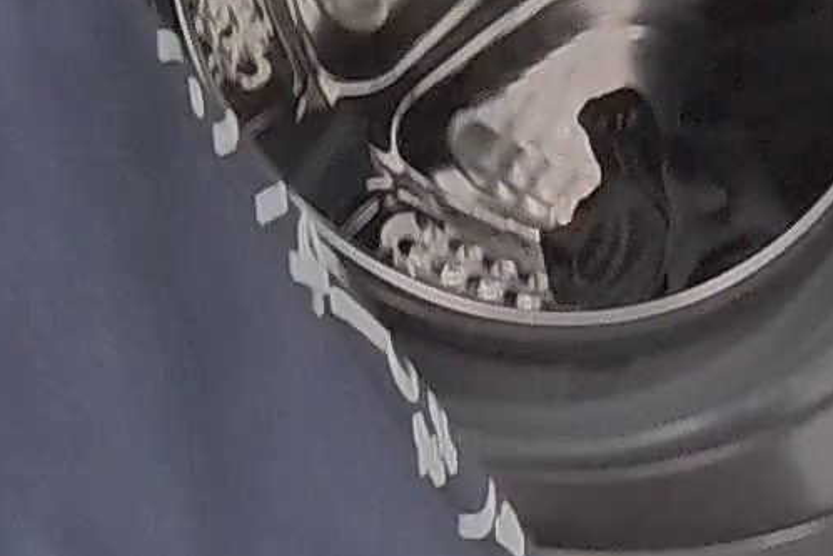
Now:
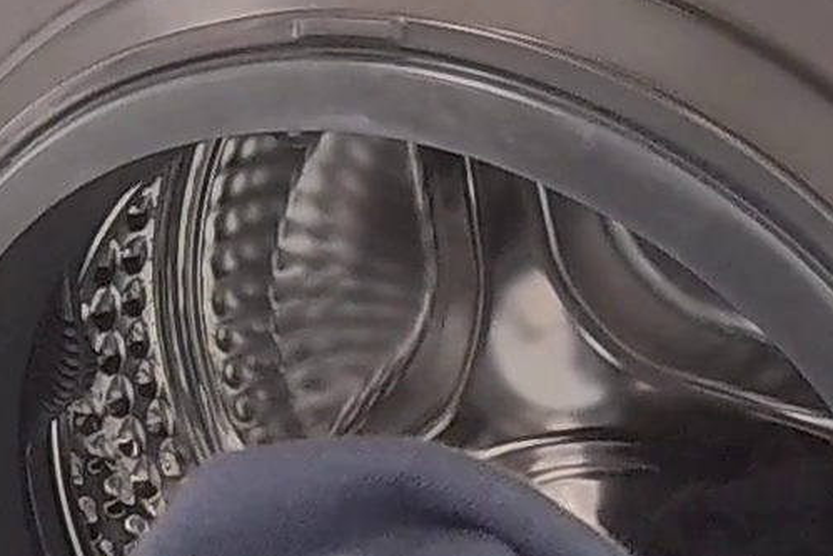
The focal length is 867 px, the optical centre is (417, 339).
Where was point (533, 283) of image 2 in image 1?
out of view
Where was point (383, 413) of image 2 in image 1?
out of view
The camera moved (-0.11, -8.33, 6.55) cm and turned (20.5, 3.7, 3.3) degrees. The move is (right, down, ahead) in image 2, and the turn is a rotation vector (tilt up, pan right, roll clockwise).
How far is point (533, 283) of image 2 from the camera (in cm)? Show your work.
Match in image 1: out of view, so can't triangulate
Depth ≈ 44.9 cm
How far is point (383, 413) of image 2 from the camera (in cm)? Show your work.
Match in image 1: out of view, so can't triangulate
Depth ≈ 50.8 cm
